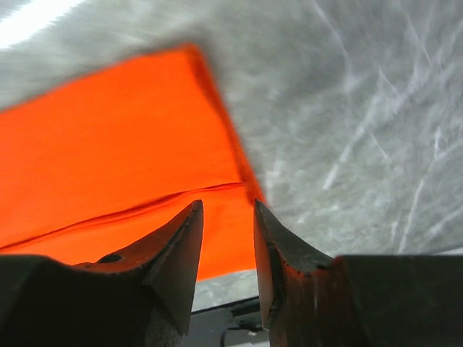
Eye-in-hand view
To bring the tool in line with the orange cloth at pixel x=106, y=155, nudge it left.
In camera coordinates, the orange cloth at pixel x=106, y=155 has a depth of 0.193 metres.
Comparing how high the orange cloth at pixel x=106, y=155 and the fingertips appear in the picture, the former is higher.
